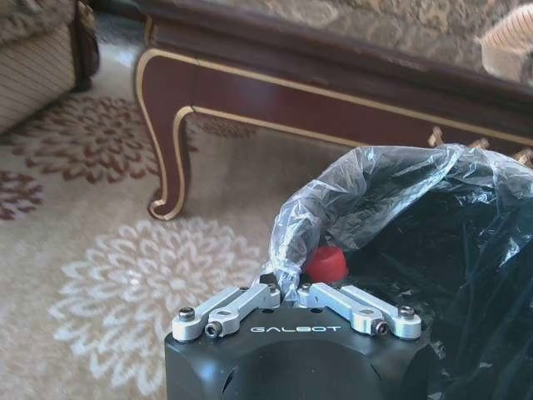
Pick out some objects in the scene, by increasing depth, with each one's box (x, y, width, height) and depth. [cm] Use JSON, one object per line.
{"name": "brown wooden table", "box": [136, 0, 397, 220], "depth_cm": 59.6}
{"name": "beige sofa", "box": [0, 0, 77, 133], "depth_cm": 96.4}

